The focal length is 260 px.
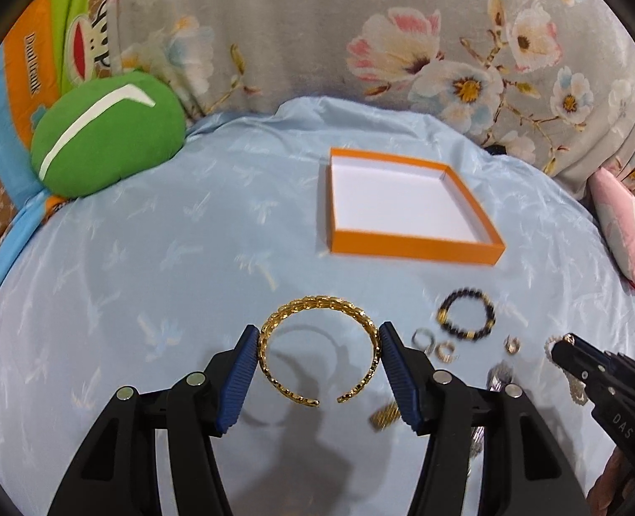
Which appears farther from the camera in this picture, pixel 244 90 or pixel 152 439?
pixel 244 90

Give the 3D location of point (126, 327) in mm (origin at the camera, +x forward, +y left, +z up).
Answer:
(172, 165, -59)

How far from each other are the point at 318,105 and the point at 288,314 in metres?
0.442

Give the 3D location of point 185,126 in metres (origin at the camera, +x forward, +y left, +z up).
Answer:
(0.469, 0.296, 0.297)

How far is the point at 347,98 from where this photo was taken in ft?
1.513

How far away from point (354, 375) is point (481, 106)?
59.0 centimetres

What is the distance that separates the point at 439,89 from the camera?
1.330 feet

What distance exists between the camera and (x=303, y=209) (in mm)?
306

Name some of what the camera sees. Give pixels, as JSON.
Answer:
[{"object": "open gold chain-link cuff bangle", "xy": [317, 349]}]

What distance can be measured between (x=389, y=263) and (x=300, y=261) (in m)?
0.088

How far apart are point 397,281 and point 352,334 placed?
0.074 meters

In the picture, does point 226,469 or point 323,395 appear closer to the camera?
point 226,469

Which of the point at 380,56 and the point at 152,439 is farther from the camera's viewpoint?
the point at 380,56

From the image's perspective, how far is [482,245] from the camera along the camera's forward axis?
23.9cm

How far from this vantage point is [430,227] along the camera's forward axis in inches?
11.86

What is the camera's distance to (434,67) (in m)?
0.368

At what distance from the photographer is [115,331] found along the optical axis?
16.7 cm

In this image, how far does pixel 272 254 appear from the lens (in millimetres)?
247
